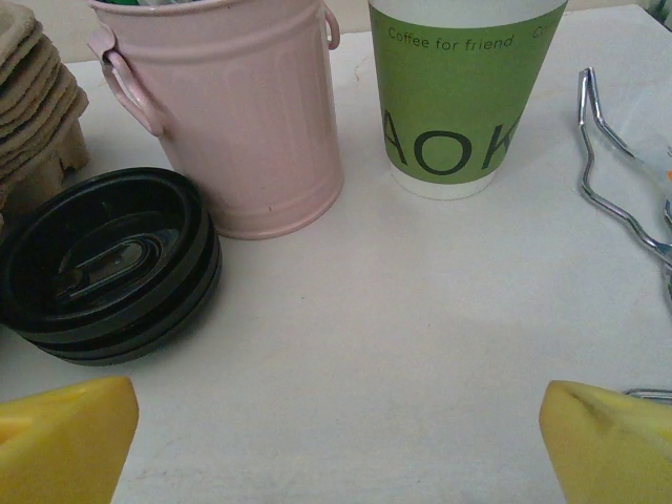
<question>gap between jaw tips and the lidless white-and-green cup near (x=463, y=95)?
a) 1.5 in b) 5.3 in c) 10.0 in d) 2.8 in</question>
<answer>b</answer>
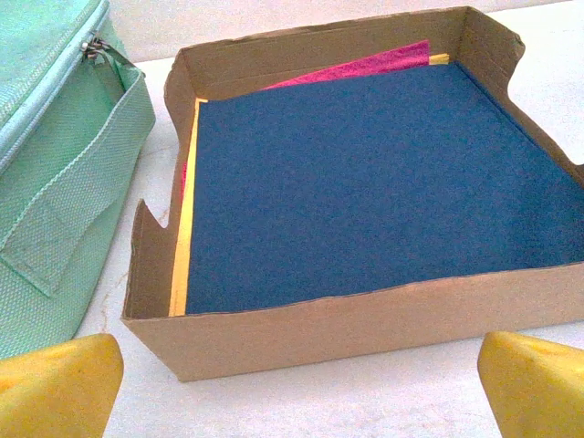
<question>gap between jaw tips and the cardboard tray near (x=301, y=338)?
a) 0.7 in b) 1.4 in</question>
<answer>b</answer>
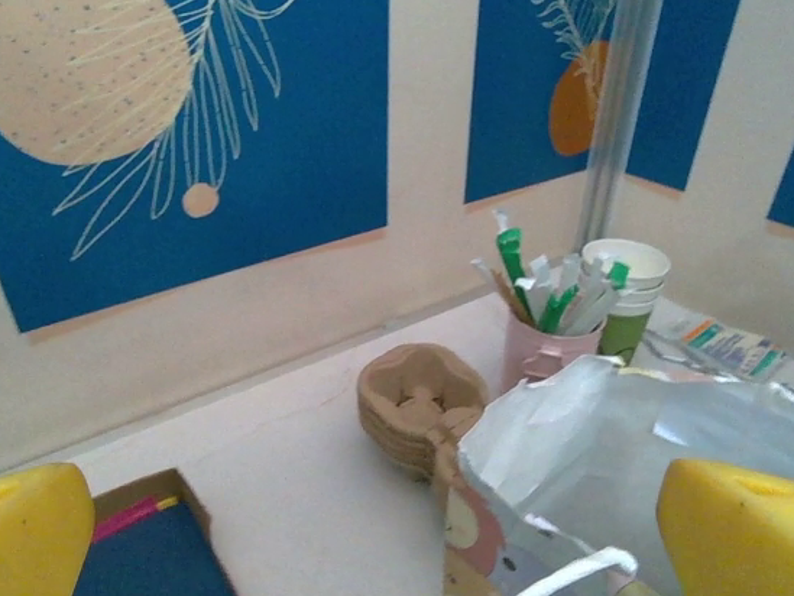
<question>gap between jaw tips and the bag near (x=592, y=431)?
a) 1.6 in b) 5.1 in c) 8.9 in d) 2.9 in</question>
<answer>c</answer>
